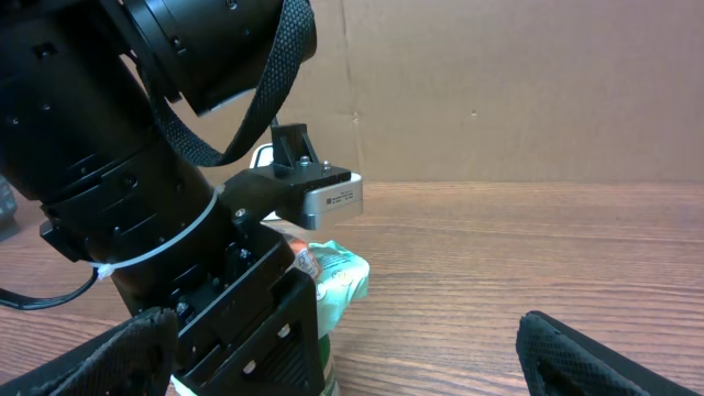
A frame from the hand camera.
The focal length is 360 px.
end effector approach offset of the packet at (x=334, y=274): 101 millimetres.
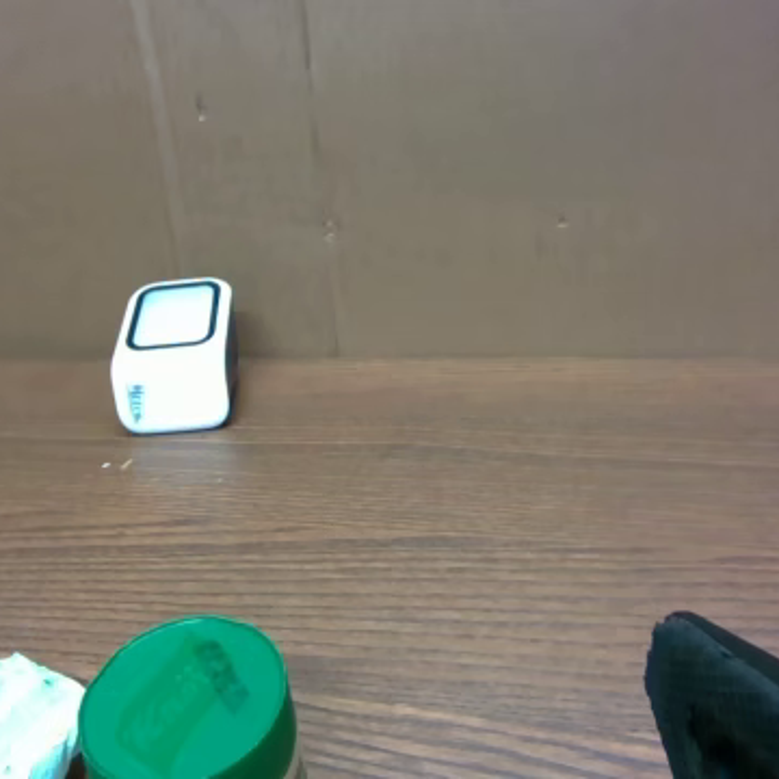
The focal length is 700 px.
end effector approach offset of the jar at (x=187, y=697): 86 millimetres.
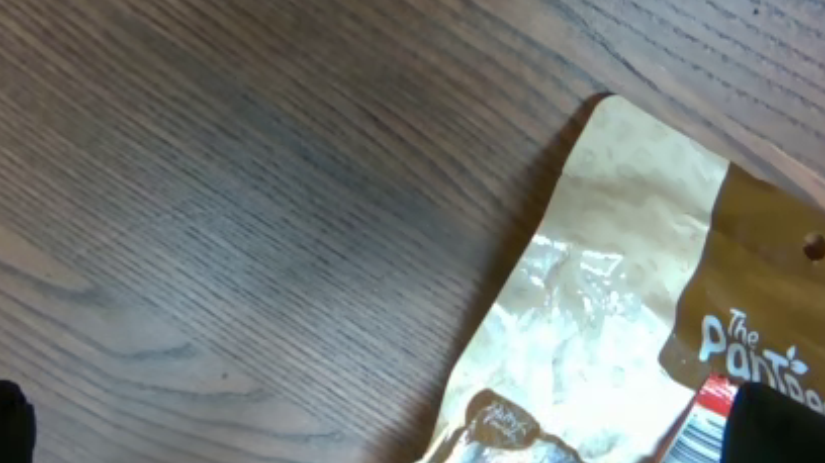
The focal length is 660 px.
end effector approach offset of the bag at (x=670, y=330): 81 millimetres.
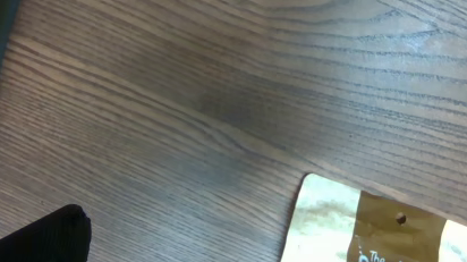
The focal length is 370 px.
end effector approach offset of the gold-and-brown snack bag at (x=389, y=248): 119 millimetres.
